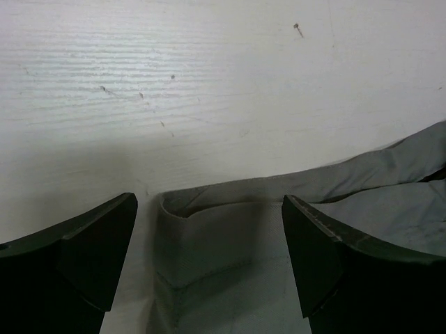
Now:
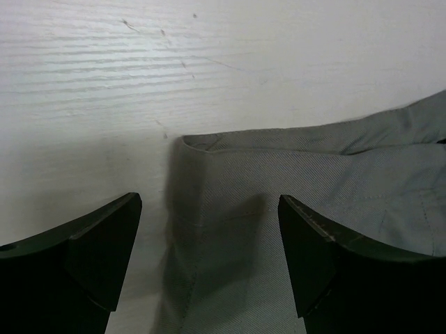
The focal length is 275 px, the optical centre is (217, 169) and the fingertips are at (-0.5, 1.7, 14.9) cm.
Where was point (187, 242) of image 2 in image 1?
[167, 302]
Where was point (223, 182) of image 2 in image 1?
[203, 238]
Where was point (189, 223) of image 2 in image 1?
[168, 285]
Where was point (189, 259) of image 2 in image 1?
[169, 318]
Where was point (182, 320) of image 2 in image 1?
out of view
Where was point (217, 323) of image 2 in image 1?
out of view
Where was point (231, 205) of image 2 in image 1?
[212, 260]
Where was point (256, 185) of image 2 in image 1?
[238, 238]
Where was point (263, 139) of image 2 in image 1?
[245, 190]
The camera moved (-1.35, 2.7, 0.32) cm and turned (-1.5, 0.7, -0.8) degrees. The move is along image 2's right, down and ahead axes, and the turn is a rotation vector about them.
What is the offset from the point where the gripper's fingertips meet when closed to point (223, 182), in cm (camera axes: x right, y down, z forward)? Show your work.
In image 1: (203, 238)
Lens distortion: small
Without the rotation = (203, 238) rotated by (1.5, -0.7, 0.8) degrees = (199, 230)
Disparity in y = 230 - 182 = 48 px
Pixels from centre = 230 - 169 = 61 px
Depth = (focal length * move down - pixels from centre * move ahead) / disparity = (275 * 2.7 - 61 * 0.32) / 48 = (742.5 - 19.52) / 48 = 722.98 / 48 = 15.1 cm
Right of the camera = (x - centre x) * depth / focal length = (223 - 217) * 15.1 / 275 = 0.3 cm
Down from the camera = (y - centre y) * depth / focal length = (182 - 169) * 15.1 / 275 = 0.7 cm
From the fingertips = (right, down, depth) - fingertips = (0.3, 0.7, 15.1) - (-0.5, 1.7, 14.9) = (0.8, -1.0, 0.2) cm
Between the fingers? maybe
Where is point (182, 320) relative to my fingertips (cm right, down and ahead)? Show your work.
In image 1: out of view, so can't triangulate
Depth ~ 16.2 cm
Right of the camera = (x - centre x) * depth / focal length = (182 - 217) * 16.2 / 275 = -2.1 cm
Down from the camera = (y - centre y) * depth / focal length = (320 - 169) * 16.2 / 275 = 8.9 cm
From the fingertips = (right, down, depth) - fingertips = (-2.1, 8.9, 16.2) - (-0.5, 1.7, 14.9) = (-1.6, 7.2, 1.3) cm
Between the fingers? no
